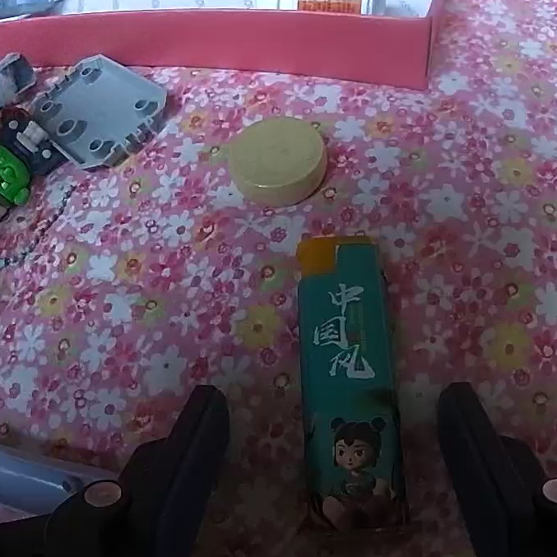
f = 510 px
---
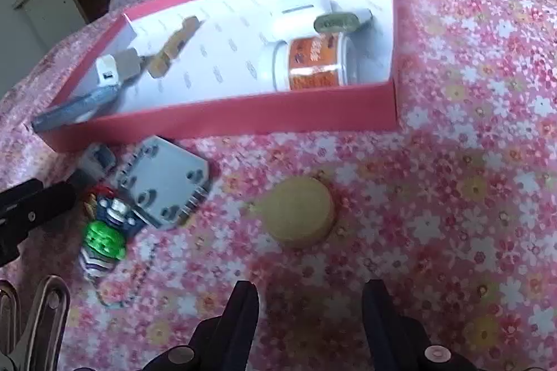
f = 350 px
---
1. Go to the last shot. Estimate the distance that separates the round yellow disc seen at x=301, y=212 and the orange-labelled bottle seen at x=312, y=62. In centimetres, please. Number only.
6.8
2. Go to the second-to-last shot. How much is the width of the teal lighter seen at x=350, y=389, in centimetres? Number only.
2.3
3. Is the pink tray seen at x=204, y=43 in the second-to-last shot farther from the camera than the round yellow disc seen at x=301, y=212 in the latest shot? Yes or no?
Yes
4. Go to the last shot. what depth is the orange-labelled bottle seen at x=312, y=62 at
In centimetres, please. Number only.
14.7
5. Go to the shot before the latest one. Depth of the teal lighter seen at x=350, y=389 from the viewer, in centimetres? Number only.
11.9
